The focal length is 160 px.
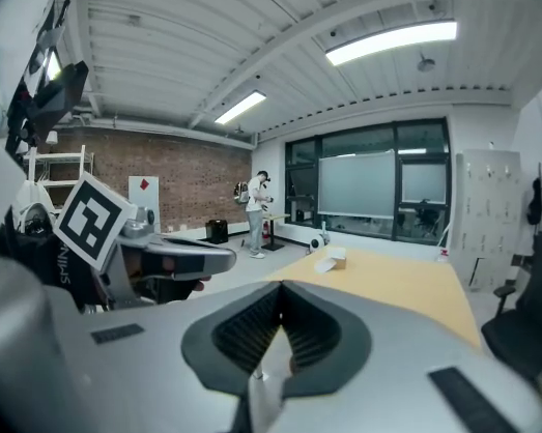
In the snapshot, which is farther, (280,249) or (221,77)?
(280,249)

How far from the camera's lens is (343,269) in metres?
0.864

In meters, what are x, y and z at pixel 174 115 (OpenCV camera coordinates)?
(-1.986, -1.984, 2.553)

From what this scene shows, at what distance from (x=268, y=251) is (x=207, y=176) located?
2.228m

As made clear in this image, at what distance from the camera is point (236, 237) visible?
4.034 metres

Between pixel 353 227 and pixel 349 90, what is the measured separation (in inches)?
98.10

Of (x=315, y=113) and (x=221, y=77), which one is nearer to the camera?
(x=221, y=77)

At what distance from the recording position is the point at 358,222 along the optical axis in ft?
9.326

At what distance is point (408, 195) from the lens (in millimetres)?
2078

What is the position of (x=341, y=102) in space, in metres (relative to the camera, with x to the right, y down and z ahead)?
(1.196, -1.976, 2.140)

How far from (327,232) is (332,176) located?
119.1cm

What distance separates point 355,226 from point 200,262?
326.4cm

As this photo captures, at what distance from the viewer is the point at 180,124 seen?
2.906m

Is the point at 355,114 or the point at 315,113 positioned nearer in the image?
the point at 355,114

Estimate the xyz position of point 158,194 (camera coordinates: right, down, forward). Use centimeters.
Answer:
(-195.7, -35.4, 240.5)

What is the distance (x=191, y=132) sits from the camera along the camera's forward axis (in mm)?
2778

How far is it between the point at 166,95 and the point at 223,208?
2.725 m

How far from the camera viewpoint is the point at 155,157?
2.704 m

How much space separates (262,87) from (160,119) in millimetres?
2323

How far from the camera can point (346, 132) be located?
106.56 inches

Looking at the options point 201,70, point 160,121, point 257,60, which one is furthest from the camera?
point 160,121

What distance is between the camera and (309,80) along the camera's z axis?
1.688 meters

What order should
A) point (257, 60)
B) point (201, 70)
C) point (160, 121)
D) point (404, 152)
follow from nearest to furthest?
point (257, 60) → point (201, 70) → point (404, 152) → point (160, 121)
